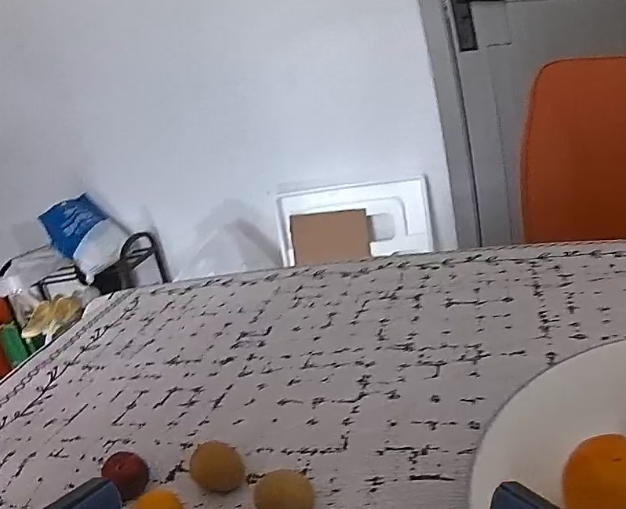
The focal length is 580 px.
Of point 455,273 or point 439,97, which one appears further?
point 439,97

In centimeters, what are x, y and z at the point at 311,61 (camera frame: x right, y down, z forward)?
(-0.2, -57.6, 167.8)

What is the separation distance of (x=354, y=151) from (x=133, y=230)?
84.4 cm

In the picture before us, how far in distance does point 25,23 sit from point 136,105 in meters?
0.567

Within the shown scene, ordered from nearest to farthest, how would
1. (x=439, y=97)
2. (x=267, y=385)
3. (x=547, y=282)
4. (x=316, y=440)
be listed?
1. (x=316, y=440)
2. (x=267, y=385)
3. (x=547, y=282)
4. (x=439, y=97)

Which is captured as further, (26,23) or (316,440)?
(26,23)

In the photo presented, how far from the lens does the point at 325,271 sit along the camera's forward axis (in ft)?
1.776

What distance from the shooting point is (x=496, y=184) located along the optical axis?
1.659m

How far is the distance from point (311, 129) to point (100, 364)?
1394mm

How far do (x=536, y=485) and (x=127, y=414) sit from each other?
260 mm

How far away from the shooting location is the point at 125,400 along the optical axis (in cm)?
37.9

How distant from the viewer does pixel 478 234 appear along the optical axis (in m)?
1.724

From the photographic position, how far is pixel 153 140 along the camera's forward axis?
6.203 ft

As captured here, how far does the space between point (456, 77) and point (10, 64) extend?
1554 mm

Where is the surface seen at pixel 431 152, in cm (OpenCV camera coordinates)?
(34.6, -30.4, 168.2)

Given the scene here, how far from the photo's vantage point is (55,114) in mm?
1935

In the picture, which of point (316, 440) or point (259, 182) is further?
point (259, 182)

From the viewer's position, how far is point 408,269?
0.503 m

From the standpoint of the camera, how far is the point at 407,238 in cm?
176.4

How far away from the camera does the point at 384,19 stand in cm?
158.0

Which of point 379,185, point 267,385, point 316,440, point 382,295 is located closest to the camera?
point 316,440

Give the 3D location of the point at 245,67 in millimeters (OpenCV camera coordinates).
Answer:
(-203, -578, 1733)

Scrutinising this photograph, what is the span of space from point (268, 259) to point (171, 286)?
1270 mm
